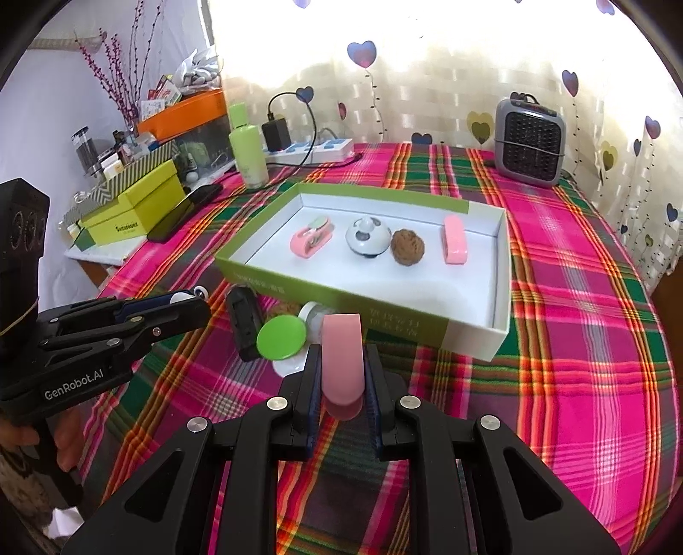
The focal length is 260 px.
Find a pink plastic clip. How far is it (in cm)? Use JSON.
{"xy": [307, 241], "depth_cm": 24.3}
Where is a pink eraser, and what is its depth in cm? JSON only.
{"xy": [342, 384], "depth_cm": 10.1}
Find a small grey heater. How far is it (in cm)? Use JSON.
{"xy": [529, 132], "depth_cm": 25.6}
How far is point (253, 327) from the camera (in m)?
0.180
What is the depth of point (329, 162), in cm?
44.3
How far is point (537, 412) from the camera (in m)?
0.117
